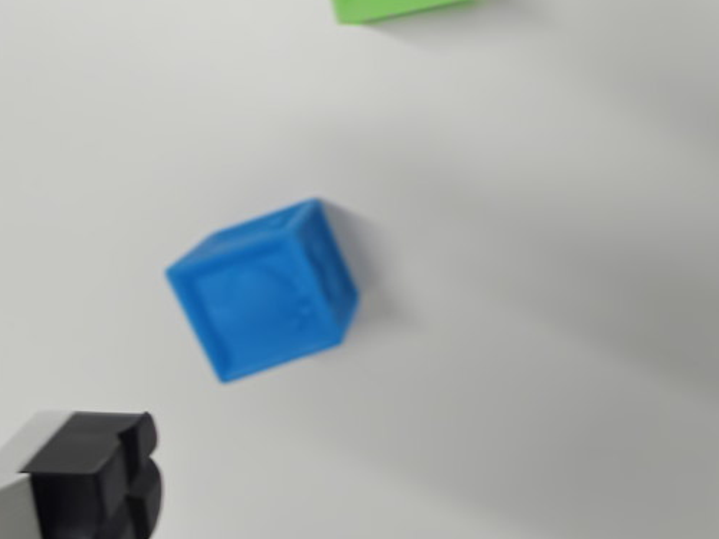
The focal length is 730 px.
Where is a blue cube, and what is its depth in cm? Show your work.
Position in the image: (265, 289)
Endpoints: (189, 320), (343, 264)
Apparent span = √((343 − 189)² + (320 − 264)²) = 164 px
Real span ≈ 7.0 cm
Depth = focal length × real span / apparent span = 730 × 7.0 / 164 = 31.2 cm
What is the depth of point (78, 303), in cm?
34.6
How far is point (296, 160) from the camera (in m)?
0.327
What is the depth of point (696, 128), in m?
0.322
